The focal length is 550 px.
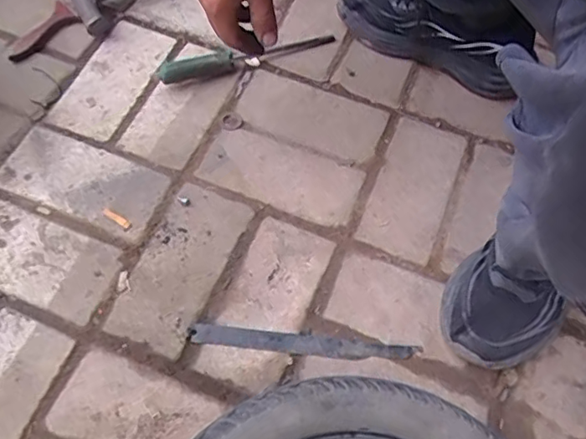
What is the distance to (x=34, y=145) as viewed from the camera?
635mm

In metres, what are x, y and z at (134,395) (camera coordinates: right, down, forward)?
(-0.150, 0.167, 0.524)

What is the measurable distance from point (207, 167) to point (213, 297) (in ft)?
0.523

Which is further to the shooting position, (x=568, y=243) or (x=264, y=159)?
(x=264, y=159)

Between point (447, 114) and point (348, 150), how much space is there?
0.142 meters

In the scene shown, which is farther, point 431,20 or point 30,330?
point 431,20

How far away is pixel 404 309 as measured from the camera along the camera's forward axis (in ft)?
1.896

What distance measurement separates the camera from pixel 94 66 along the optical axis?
692mm

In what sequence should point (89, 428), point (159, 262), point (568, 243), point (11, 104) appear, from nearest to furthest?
point (568, 243), point (89, 428), point (159, 262), point (11, 104)

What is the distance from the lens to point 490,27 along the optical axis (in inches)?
24.87

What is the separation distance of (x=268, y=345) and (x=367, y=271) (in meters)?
0.134

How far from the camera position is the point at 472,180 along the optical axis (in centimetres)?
66.3

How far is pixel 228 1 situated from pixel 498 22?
1.070ft

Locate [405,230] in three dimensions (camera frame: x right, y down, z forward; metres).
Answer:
(0.127, 0.012, 0.624)

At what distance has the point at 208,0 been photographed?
0.494m

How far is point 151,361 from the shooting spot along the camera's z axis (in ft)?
1.776

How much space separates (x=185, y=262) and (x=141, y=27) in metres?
0.342

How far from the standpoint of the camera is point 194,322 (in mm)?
560

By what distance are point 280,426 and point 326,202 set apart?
10.91 inches

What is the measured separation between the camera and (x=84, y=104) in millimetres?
669

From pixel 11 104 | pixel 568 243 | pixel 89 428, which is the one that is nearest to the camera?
pixel 568 243

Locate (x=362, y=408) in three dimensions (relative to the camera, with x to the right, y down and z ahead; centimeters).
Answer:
(5.6, 15.1, 44.1)

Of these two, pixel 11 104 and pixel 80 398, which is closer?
pixel 80 398
